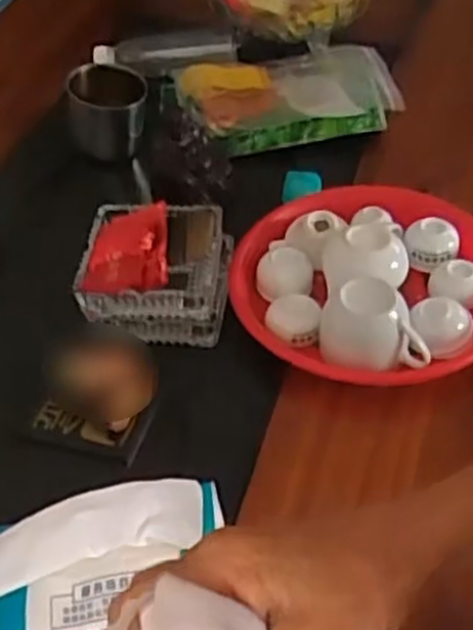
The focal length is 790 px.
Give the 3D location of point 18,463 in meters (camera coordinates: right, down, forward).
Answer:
(-0.173, 0.119, 0.632)

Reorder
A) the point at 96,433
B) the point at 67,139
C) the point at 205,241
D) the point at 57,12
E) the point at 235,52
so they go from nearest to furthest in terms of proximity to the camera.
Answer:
1. the point at 96,433
2. the point at 205,241
3. the point at 67,139
4. the point at 235,52
5. the point at 57,12

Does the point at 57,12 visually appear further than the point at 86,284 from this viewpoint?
Yes

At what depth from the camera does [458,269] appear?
72.0cm

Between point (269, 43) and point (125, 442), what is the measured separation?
57.2 cm

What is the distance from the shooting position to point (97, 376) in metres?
0.663

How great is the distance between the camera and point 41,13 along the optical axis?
3.645ft

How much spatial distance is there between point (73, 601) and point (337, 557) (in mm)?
283

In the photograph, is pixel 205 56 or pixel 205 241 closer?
pixel 205 241

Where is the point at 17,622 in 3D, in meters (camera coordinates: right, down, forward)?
(-0.137, 0.193, 0.496)

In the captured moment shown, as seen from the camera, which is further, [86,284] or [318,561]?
[86,284]

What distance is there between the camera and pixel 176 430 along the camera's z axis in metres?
0.657

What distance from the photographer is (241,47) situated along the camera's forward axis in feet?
3.325

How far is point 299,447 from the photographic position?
2.100 feet

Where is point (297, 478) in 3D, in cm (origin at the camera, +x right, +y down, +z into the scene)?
(4.9, 13.2, 63.3)

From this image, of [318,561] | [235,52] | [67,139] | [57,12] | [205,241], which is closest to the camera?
[318,561]

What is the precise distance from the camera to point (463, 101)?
1.167 meters

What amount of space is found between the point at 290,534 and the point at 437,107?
983mm

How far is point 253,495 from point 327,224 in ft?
0.894

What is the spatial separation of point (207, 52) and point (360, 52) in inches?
7.72

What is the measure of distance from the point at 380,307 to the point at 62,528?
303 mm

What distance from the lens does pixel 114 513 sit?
503mm

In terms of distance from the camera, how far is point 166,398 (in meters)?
0.667
